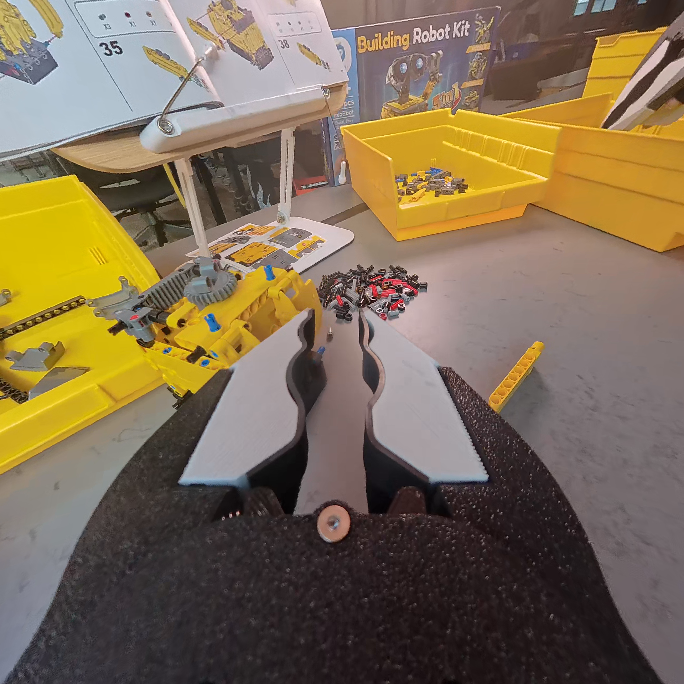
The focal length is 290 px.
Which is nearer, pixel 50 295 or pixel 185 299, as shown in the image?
pixel 185 299

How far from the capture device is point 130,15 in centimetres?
20.1

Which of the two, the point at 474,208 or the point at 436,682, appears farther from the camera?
the point at 474,208

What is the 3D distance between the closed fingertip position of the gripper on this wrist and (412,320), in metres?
0.14

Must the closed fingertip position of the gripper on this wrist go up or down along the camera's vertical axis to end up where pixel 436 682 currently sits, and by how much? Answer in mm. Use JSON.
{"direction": "down", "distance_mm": 58}

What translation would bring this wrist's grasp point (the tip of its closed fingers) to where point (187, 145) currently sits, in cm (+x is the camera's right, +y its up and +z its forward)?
(-13.4, 15.6, 9.6)

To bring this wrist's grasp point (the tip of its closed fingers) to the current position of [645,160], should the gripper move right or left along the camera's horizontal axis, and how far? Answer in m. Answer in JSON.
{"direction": "right", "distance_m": 0.307}

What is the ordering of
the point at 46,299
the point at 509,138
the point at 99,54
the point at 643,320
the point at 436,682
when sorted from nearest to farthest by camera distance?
the point at 436,682
the point at 99,54
the point at 643,320
the point at 46,299
the point at 509,138

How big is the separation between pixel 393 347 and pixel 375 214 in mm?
414

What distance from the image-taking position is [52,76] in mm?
185

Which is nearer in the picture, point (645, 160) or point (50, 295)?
point (645, 160)

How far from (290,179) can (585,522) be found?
44.7 cm

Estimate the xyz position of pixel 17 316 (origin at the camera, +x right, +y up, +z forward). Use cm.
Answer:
(-35.5, 2.7, 31.4)

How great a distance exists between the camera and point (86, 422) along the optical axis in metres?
0.22

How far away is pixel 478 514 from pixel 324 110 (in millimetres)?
419

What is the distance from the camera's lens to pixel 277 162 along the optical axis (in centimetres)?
245.0

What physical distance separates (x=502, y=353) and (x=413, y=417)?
0.20 metres

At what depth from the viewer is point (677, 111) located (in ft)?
1.13

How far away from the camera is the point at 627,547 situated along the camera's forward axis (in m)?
0.14

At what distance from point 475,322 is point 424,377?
204 millimetres

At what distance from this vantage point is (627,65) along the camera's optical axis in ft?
1.57

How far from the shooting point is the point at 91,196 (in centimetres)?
29.3

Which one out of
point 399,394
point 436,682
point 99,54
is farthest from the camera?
point 99,54

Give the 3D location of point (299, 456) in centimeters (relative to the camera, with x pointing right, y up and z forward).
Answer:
(-1.1, -2.9, 7.3)

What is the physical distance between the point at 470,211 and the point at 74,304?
47.7 centimetres

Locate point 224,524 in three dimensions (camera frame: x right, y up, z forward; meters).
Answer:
(-0.021, -0.033, 0.052)

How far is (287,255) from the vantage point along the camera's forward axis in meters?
0.39
